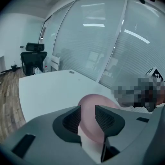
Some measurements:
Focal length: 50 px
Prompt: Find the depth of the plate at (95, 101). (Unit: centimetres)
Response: 25.9

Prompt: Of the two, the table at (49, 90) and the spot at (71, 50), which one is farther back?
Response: spot at (71, 50)

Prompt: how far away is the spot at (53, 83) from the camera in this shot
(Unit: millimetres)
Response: 314

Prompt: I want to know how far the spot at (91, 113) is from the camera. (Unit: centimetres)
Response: 20.8

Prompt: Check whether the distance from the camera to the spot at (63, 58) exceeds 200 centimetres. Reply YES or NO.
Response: NO

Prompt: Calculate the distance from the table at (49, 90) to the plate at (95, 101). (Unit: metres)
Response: 0.272

